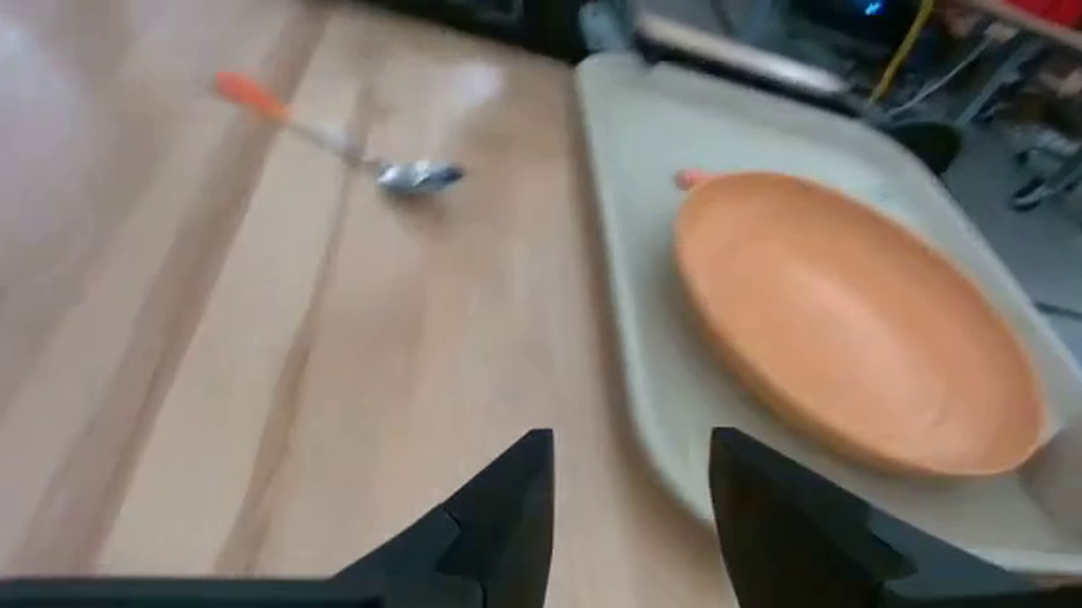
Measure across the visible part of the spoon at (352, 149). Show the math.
Physical span ≈ 14.1 cm
Edges: (222, 94), (445, 188)
Span in the image = √((445 - 222)² + (188 - 94)²) = 242 px
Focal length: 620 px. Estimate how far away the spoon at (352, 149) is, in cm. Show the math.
Depth = focal length × physical span / span in the image = 620 × 14.1 / 242 = 36.1 cm
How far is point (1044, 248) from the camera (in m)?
2.57
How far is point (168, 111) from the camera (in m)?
0.33
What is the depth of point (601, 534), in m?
0.25
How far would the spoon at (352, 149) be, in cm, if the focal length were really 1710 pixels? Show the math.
Depth = focal length × physical span / span in the image = 1710 × 14.1 / 242 = 99.6 cm
